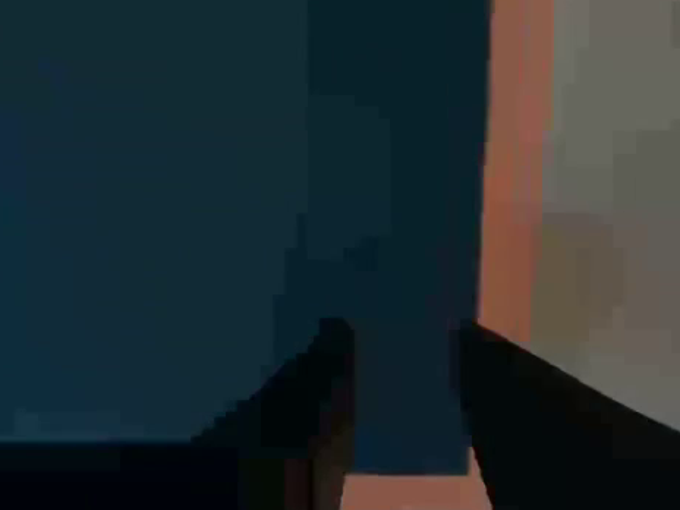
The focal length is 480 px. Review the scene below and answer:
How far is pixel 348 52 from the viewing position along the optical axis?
0.11 metres

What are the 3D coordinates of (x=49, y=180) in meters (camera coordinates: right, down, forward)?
(-0.071, -0.018, 0.118)

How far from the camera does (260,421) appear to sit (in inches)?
2.42

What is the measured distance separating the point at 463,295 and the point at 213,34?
8.4cm

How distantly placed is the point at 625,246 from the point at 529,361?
7.3cm

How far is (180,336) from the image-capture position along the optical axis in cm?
12.3

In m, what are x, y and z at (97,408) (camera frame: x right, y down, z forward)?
(-0.065, 0.041, 0.129)

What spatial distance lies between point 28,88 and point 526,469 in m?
0.13

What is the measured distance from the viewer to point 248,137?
0.11m

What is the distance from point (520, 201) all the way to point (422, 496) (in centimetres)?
9.6

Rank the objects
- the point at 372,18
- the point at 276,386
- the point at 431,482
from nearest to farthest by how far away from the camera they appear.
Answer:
the point at 276,386
the point at 372,18
the point at 431,482

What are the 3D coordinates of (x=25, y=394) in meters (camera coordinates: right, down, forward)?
(-0.086, 0.038, 0.132)

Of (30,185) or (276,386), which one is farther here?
(30,185)

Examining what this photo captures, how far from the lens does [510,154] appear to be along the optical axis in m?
0.13

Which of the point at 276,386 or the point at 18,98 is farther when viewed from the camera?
the point at 18,98

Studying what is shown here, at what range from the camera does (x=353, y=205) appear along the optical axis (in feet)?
0.37

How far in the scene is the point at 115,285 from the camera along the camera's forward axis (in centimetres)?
12.2

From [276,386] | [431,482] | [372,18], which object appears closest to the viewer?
[276,386]

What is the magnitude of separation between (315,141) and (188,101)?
3.1 cm

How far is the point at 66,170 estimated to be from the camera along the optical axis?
0.12 metres

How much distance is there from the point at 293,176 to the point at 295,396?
0.196 ft

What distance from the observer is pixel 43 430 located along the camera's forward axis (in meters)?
0.13
